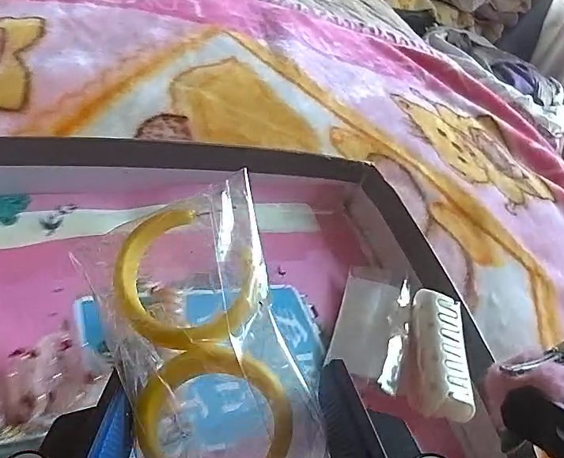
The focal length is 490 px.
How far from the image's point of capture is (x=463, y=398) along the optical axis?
8.66 inches

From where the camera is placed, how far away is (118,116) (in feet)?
1.07

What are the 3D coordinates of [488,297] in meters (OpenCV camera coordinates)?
(0.159, 0.050, 0.348)

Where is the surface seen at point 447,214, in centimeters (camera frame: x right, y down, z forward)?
(14.5, -1.4, 41.1)

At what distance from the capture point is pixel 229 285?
4.38 inches

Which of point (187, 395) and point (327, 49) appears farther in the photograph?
point (327, 49)

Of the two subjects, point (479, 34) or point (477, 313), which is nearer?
point (477, 313)

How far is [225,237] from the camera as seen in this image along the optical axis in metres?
0.12

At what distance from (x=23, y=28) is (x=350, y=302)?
14.05 inches

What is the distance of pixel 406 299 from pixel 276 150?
0.12 meters

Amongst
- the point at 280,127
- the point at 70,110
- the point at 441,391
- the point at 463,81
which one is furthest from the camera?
the point at 463,81

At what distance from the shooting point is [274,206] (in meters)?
0.32

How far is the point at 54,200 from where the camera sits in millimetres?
248

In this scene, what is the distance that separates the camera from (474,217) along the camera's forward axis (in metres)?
0.42

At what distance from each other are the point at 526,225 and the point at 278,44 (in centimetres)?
33.4

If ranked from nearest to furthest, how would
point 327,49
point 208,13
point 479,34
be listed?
point 208,13
point 327,49
point 479,34

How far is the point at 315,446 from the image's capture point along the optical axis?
107 millimetres

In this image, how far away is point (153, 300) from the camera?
4.26 inches

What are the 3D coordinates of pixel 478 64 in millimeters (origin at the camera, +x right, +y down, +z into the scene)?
(588, -488, 1310)

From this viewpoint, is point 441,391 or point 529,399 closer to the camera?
point 529,399

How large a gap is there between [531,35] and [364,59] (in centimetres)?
139.9

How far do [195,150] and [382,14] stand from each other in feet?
2.47

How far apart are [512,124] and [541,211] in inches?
7.53
